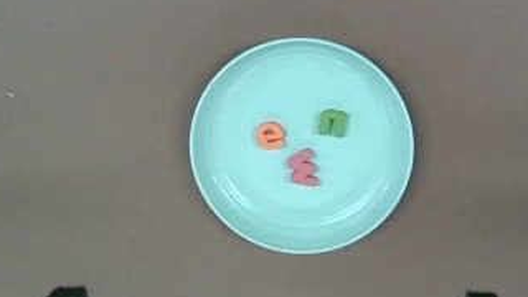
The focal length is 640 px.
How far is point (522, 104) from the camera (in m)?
0.576
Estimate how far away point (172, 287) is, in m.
0.616
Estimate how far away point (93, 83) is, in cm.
58.3
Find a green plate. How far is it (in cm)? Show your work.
Location: (238, 205)
Endpoints: (188, 146), (414, 146)
Size in the image = 414 - 188 = 226 px
Real size ≈ 20.0 cm
Distance = focal length * real size / size in the image = 640 * 20.0 / 226 = 56.6 cm
